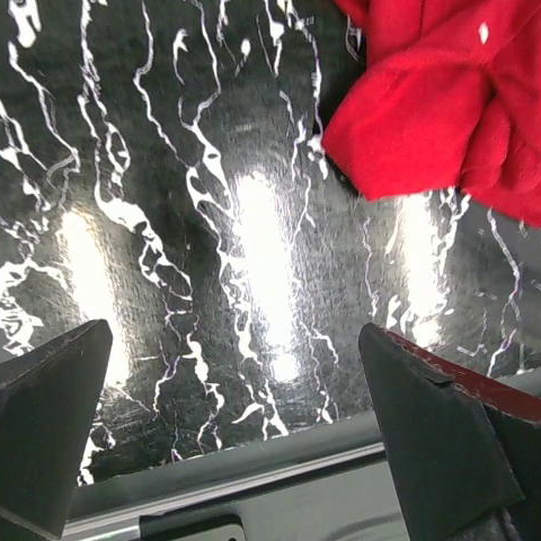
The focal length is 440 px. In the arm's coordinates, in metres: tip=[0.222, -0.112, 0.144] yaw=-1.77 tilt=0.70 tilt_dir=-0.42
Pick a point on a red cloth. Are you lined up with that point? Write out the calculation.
Red cloth: pixel (476, 98)
Going straight down, the gripper lands at: (200, 266)
Offset right in the picture: about 0.163 m
Offset up in the picture: about 0.103 m
Picture right, in the arm's axes = (cos(yaw), sin(yaw)) = (cos(-1.77), sin(-1.77)) = (-0.198, -0.980)
Picture up, in the arm's axes = (-sin(yaw), cos(yaw)) = (0.980, -0.198)
Move = offset right * picture right + offset up * picture up = 0.163 * (-0.198, -0.980) + 0.103 * (0.980, -0.198) = (0.069, -0.180) m
Goal = tip + move = (0.222, -0.112) + (0.069, -0.180) = (0.291, -0.292) m
Length of the move = sqrt(0.069^2 + (-0.180)^2) = 0.193 m
Lined up (within 0.02 m)? 0.193 >= 0.02, so no
